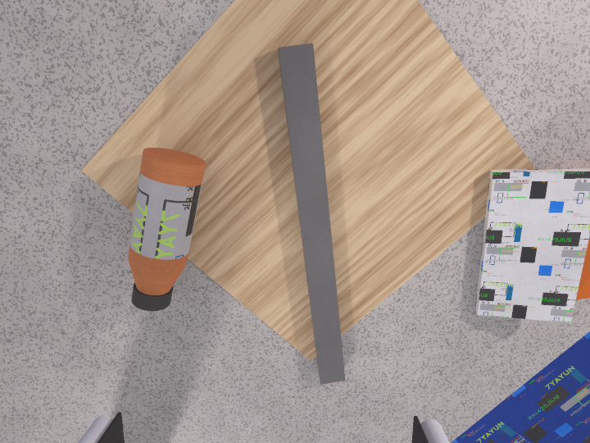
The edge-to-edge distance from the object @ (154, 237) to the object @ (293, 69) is 6 cm.
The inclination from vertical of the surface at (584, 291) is 90°.
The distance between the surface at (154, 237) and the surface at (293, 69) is 15 cm.
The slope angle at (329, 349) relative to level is 0°.
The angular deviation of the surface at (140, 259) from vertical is 66°.
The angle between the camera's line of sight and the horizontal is 70°.
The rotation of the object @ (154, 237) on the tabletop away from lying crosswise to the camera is 75°.
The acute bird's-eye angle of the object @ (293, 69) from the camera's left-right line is 83°.
